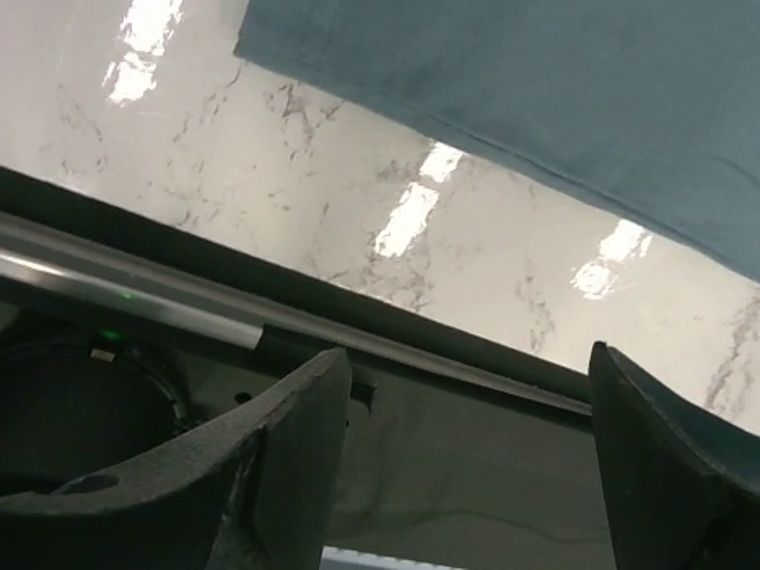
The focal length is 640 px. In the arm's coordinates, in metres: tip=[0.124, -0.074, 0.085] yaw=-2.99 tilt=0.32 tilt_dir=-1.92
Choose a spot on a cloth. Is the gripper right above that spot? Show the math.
Cloth: pixel (742, 70)
Spot straight below the gripper: (427, 199)
Offset right in the picture ≈ 0.106 m
Offset up in the picture ≈ 0.039 m
Picture right, in the arm's axes = (cos(yaw), sin(yaw)) = (cos(-2.99), sin(-2.99)) = (-0.989, -0.151)
Picture up, in the arm's axes = (-sin(yaw), cos(yaw)) = (0.151, -0.989)
Move = offset right × picture right + offset up × picture up = 0.106 × (-0.989, -0.151) + 0.039 × (0.151, -0.989) = (-0.099, -0.055) m
Target = tip + move = (0.124, -0.074) + (-0.099, -0.055) = (0.025, -0.129) m
Distance to move = √((-0.099)² + (-0.055)²) = 0.113 m
Lined up (within 0.02 m)? 0.113 ≥ 0.02, so no
